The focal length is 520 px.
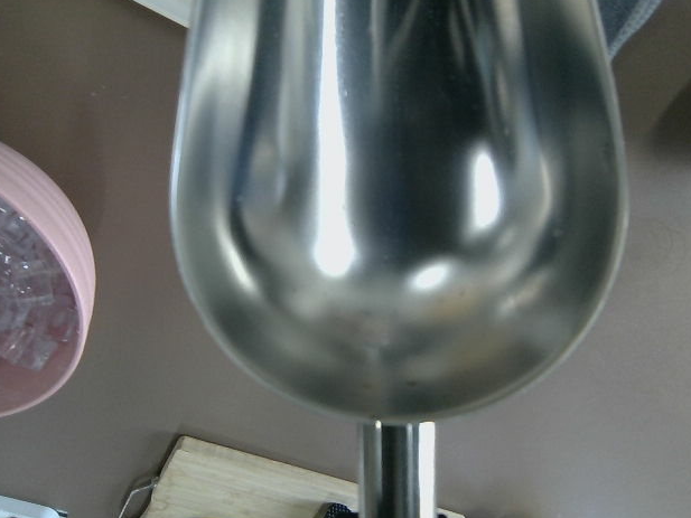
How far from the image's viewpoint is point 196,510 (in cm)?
52.7

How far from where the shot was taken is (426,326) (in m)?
0.12

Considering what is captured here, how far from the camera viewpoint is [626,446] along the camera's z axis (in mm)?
534

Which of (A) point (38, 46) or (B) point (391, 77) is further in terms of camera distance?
(A) point (38, 46)

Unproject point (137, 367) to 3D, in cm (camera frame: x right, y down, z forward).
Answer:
(-17.9, 9.3, 44.5)

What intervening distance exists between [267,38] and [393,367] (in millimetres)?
86

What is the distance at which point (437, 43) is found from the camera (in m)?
0.14

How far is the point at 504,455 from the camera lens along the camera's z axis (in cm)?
53.1

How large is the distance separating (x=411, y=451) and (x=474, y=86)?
0.302ft

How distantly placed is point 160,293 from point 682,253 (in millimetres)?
414

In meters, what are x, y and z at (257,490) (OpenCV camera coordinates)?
(-0.088, 0.231, 0.516)

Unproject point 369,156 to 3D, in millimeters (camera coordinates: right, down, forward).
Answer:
(6, -27, 135)

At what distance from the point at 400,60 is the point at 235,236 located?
0.06 metres

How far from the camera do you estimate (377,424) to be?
108 millimetres

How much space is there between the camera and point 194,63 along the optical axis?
0.457 feet

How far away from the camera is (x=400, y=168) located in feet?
0.44

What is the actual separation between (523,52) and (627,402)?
468 mm

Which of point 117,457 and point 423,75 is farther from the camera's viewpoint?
point 117,457

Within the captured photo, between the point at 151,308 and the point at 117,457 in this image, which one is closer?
the point at 151,308

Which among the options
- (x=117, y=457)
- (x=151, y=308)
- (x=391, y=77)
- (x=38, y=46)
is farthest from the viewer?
(x=117, y=457)

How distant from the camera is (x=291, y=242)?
0.419ft

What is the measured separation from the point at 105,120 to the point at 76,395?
0.26 meters

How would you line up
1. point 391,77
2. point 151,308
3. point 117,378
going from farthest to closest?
point 117,378 > point 151,308 > point 391,77
